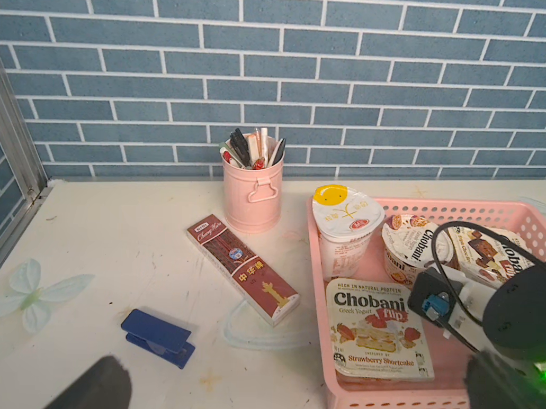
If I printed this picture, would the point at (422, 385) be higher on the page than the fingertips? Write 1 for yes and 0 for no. 0.
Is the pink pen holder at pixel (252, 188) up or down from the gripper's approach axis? Down.
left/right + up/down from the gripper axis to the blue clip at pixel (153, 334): Left by 15.6 cm, down by 25.3 cm.
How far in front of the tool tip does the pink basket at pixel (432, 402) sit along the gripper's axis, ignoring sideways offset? 13.5 cm.
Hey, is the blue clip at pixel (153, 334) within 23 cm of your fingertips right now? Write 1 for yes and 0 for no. 0
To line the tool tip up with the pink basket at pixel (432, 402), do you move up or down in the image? Down.
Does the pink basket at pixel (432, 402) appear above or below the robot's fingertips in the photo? Below.
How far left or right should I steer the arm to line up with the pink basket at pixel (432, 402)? Right by 12.7 cm.
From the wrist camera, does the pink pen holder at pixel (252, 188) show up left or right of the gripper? Left.
